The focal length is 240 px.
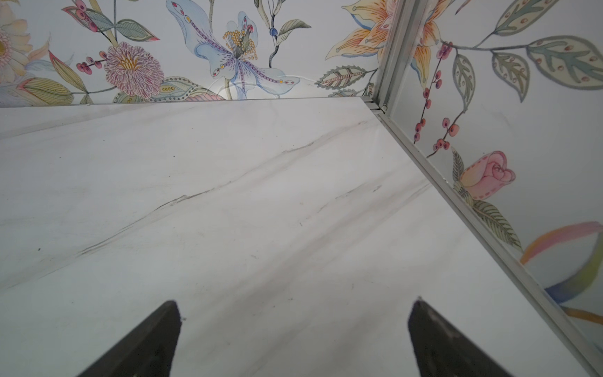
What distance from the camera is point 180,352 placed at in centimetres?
15.6

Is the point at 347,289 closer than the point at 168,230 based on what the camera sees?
Yes

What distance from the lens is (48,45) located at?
34.5 cm

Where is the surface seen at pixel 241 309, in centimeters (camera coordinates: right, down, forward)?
(-4.5, 8.4, 17.7)

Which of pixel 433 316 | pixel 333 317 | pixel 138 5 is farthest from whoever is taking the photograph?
pixel 138 5

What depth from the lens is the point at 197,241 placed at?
0.212 meters

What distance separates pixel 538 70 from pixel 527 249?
0.581 feet

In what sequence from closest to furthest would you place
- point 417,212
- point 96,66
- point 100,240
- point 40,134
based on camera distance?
point 100,240
point 417,212
point 40,134
point 96,66

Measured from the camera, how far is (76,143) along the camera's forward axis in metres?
0.295

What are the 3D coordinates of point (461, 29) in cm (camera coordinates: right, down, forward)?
(21.9, -20.3, 32.1)

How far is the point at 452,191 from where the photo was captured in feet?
1.134

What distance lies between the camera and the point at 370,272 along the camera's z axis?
8.09 inches

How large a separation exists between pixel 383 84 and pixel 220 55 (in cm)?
31.4

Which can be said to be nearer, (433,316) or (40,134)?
(433,316)

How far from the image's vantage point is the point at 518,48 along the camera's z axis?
0.258 m

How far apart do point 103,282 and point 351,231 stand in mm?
212

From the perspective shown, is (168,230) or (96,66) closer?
(168,230)

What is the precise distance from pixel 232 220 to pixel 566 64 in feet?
1.122

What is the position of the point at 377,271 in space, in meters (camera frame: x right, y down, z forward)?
(0.064, 0.066, 0.206)

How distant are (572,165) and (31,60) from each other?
2.343ft

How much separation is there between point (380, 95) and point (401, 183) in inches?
10.24

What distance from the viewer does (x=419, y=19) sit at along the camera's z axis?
389 millimetres

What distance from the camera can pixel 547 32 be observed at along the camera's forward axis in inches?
9.18
